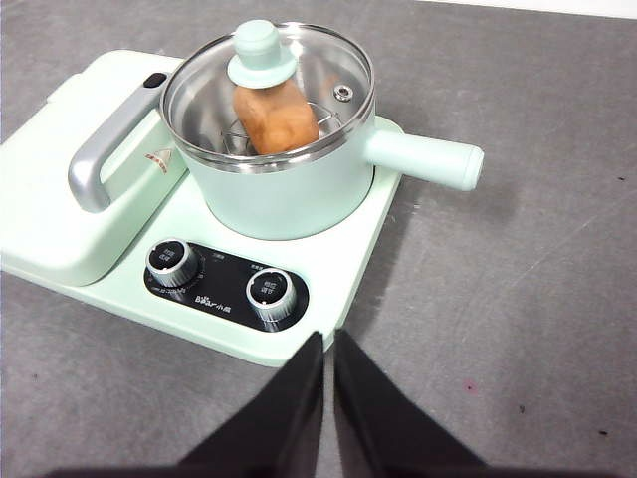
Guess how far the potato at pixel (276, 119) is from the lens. Maybe 328 millimetres.
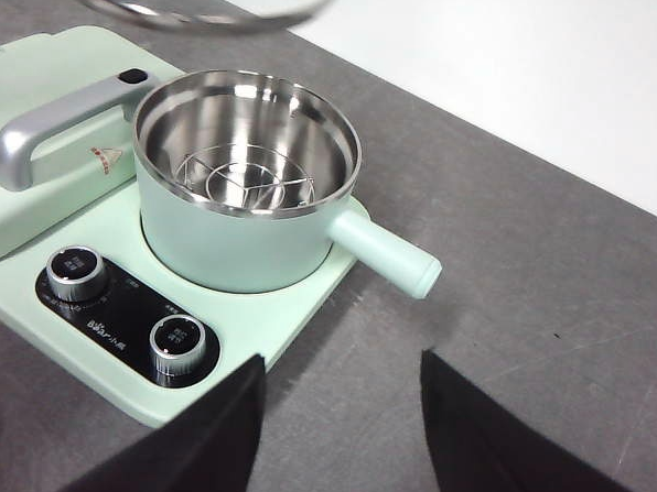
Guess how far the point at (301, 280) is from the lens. Maybe 385 millimetres.
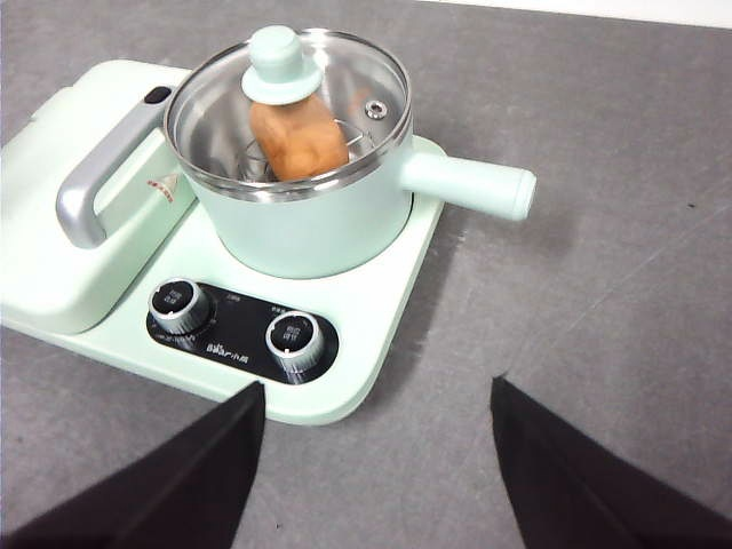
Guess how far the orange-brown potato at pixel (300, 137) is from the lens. Maybe 328 millimetres.
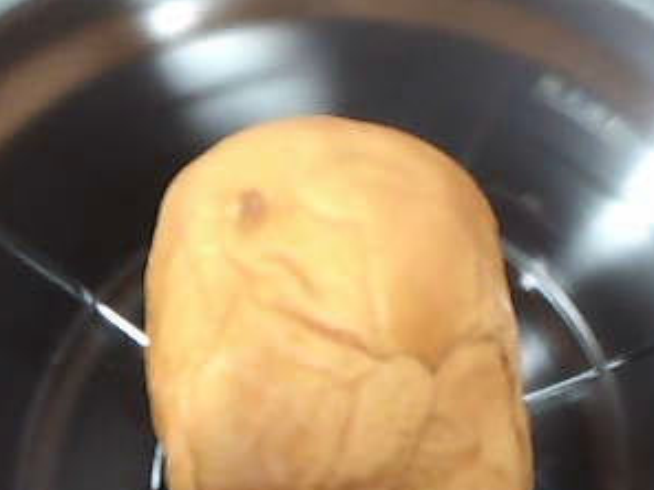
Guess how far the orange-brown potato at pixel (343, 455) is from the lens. Maybe 104 millimetres.
